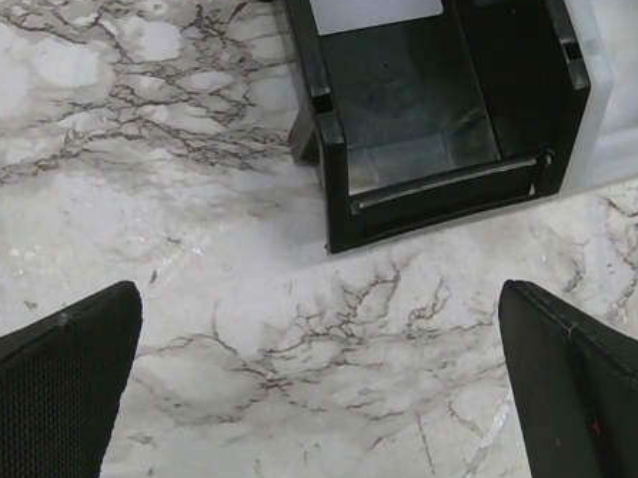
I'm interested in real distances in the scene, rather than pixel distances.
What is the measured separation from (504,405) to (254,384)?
0.425 feet

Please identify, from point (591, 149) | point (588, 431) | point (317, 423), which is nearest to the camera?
point (588, 431)

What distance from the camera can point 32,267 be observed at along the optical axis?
29.2cm

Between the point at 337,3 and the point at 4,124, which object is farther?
the point at 337,3

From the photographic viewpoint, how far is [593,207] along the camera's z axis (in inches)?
13.25

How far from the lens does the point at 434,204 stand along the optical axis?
28.3 centimetres

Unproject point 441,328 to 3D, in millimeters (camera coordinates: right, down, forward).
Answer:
(64, 46, 318)

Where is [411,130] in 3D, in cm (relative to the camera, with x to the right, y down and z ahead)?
(4.9, -5.7, 32.3)

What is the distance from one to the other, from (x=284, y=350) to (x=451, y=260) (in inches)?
3.85

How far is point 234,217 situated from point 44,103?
10.5 cm

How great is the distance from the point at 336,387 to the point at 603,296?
15.6 centimetres

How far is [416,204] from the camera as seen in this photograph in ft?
0.913

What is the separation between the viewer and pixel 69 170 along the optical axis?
298 mm

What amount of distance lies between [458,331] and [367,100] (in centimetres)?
12.9

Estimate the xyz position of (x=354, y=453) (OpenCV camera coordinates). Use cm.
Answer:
(1.8, 10.5, 30.6)

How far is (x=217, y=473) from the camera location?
0.296 m

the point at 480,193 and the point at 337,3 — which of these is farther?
the point at 337,3

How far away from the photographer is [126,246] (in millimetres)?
299

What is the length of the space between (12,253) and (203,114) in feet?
0.360

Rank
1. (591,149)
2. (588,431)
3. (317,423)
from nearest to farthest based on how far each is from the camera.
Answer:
(588,431), (591,149), (317,423)

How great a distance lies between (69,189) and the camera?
0.297m

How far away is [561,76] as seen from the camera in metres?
0.259

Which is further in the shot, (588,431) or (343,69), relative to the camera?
(343,69)
